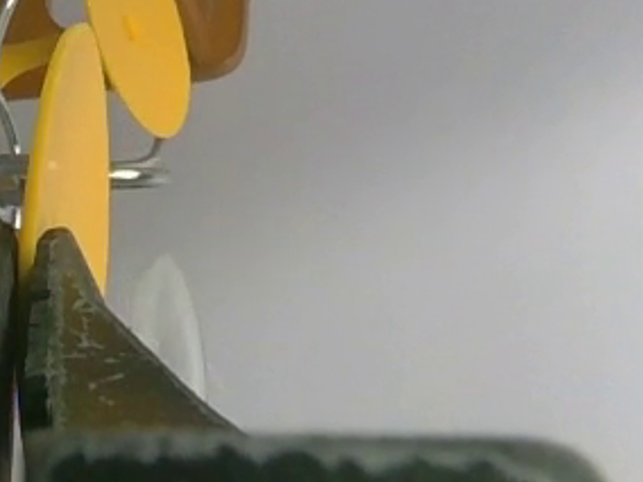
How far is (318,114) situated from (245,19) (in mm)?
253

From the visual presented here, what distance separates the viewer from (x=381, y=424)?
76.5 cm

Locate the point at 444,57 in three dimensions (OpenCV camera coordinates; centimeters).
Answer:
(9.3, -14.5, 80.3)

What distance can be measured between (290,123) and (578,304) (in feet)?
0.815

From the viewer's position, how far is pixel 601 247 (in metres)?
0.763

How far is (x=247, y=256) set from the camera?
2.628 ft

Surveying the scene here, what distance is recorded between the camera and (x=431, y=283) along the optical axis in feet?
2.547

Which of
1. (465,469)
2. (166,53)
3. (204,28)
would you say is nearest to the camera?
(465,469)

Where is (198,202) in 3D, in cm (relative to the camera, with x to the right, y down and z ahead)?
(-10.2, -3.2, 81.5)

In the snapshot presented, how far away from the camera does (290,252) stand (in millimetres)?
797

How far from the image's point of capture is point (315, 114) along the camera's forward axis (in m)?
0.811

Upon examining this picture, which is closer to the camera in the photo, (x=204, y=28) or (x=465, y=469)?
(x=465, y=469)

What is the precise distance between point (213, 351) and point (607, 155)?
32.5 centimetres

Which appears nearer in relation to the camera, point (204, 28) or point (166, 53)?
point (166, 53)

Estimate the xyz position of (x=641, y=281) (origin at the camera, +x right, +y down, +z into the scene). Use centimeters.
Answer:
(21.3, 2.5, 75.5)

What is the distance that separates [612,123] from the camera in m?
0.776

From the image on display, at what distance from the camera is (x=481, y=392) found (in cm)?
75.9

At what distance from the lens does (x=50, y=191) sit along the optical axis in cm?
14.0

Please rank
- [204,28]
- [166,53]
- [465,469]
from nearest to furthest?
1. [465,469]
2. [166,53]
3. [204,28]

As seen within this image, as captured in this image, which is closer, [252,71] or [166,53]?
[166,53]

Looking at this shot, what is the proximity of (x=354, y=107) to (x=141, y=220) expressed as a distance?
0.198 metres

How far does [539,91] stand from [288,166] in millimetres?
195

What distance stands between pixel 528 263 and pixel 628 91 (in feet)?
0.477
